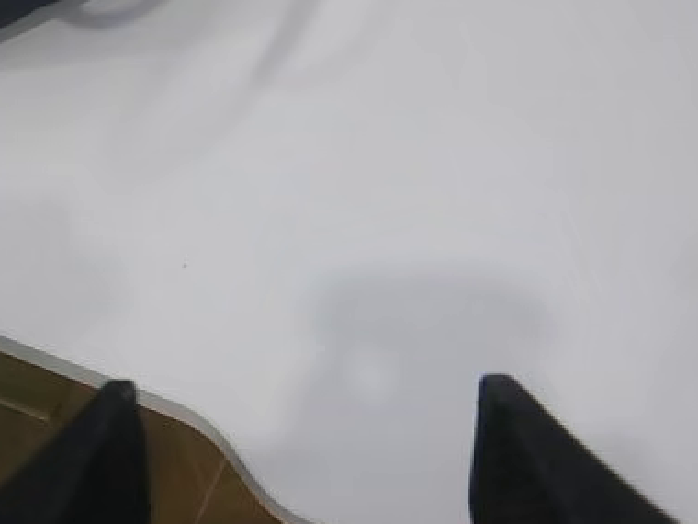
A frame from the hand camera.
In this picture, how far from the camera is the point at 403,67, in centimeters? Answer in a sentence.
In this image, the depth of the point at 403,67 is roughly 48.8 centimeters.

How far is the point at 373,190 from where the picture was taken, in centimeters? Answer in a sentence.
The camera depth at the point at 373,190 is 43.9 centimeters.

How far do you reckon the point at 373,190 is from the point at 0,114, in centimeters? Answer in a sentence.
The vector from the point at 373,190 to the point at 0,114 has a length of 18.5 centimeters.

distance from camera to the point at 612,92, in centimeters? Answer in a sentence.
The point at 612,92 is at a depth of 49.8 centimeters.

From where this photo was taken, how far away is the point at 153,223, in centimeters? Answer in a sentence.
The point at 153,223 is at a depth of 41.0 centimeters.

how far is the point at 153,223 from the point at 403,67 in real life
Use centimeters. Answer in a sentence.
Going straight from the point at 403,67 to the point at 153,223 covers 16.7 centimeters.

